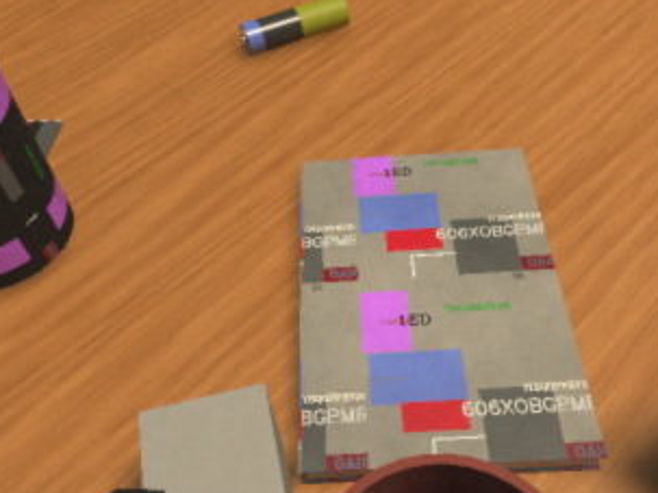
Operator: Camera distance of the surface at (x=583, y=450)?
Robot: 267 mm
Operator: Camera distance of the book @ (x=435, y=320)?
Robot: 309 mm
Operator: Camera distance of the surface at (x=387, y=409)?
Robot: 284 mm
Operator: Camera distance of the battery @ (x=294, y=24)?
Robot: 454 mm
